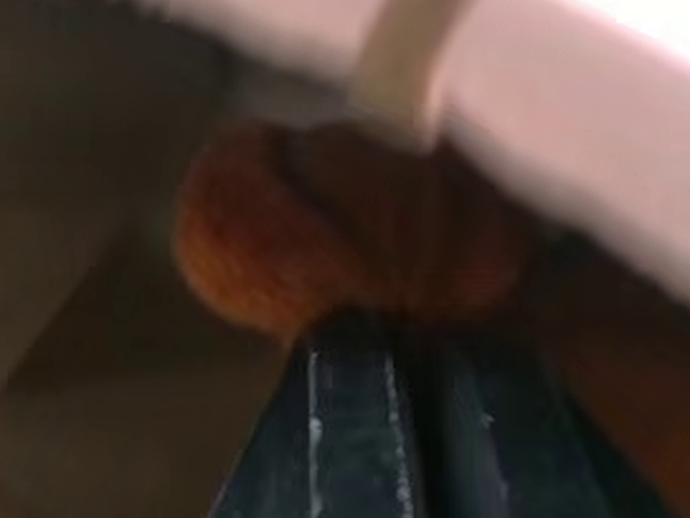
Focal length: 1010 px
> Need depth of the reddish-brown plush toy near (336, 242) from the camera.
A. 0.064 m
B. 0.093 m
B.
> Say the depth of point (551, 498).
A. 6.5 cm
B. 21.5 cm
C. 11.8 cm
A.
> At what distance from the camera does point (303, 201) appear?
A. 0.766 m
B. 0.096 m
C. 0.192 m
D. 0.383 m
B.
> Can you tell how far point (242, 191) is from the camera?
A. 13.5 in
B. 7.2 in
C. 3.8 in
C.
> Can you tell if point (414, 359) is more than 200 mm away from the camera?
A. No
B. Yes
A.
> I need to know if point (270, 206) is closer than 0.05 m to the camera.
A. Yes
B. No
B.
